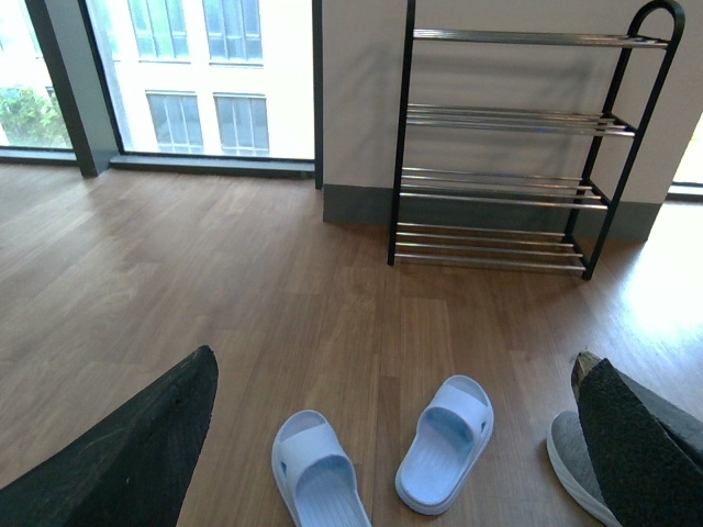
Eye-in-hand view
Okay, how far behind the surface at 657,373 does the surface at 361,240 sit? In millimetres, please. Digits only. 409
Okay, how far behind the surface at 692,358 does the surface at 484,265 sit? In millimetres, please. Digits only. 271
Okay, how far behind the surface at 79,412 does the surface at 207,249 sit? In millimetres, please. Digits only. 462
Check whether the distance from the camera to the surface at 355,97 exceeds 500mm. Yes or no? Yes
